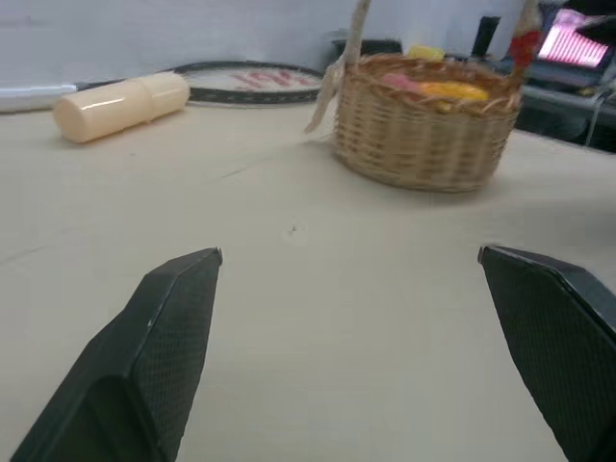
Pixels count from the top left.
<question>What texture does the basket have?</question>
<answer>Woven wicker</answer>
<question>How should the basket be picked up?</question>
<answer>Grip it gently by the rim or handle and keep it level so nothing falls out.</answer>
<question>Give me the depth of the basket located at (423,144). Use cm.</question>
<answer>37.7 cm.</answer>
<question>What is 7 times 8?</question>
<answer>56</answer>
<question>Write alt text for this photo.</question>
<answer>A gripper's dark fingers reach over a pale tabletop with a wicker basket, a racket and a peach-coloured bottle in the background.</answer>
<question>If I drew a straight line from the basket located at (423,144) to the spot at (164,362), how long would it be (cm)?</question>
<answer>35.9 cm.</answer>
